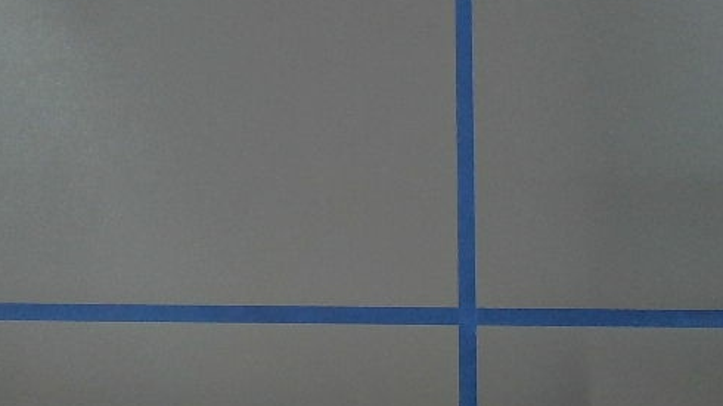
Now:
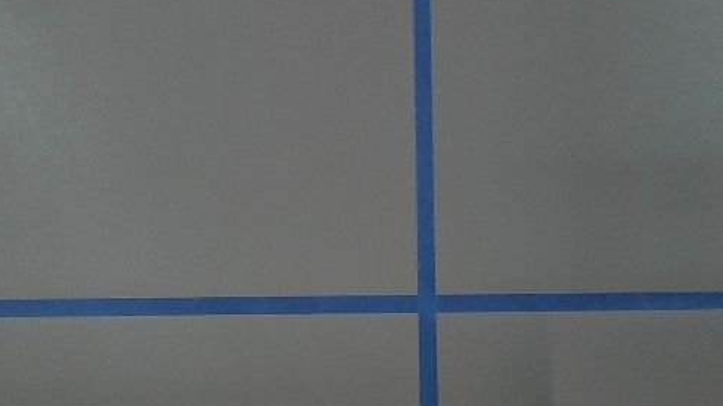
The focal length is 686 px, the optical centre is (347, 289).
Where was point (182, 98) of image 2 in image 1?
[231, 112]
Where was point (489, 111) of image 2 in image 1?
[530, 129]
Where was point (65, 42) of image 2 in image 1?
[119, 55]
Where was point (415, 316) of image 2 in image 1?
[455, 328]
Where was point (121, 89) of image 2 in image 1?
[173, 102]
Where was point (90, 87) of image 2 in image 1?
[143, 100]
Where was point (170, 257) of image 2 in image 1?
[218, 266]
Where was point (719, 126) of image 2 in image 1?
out of view
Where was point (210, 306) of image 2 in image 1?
[256, 314]
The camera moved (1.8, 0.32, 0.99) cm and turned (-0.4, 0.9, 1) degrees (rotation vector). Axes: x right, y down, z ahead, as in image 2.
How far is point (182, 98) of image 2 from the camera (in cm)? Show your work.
Match in image 1: (231, 112)
Lens distortion: small
With the camera's turn undone = (231, 112) rotated by (0.4, -0.9, -1) degrees = (217, 109)
Parallax in x = 217 - 182 = 35 px
Pixels from centre = 217 - 347 = -130 px
Depth = (focal length · move right - pixels from centre · move ahead) / parallax = (686 · 1.8 - (-130) · 0.99) / 35 = (1234.8 - (-128.7)) / 35 = 1363.5 / 35 = 39.0 cm
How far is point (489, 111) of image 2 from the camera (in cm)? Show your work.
Match in image 1: (530, 129)
Lens distortion: small
With the camera's turn undone = (530, 129) rotated by (0.4, -0.9, -1) degrees = (516, 122)
Parallax in x = 516 - 489 = 27 px
Pixels from centre = 516 - 347 = 169 px
Depth = (focal length · move right - pixels from centre · move ahead) / parallax = (686 · 1.8 - 169 · 0.99) / 27 = (1234.8 - 167.31) / 27 = 1067.49 / 27 = 39.5 cm
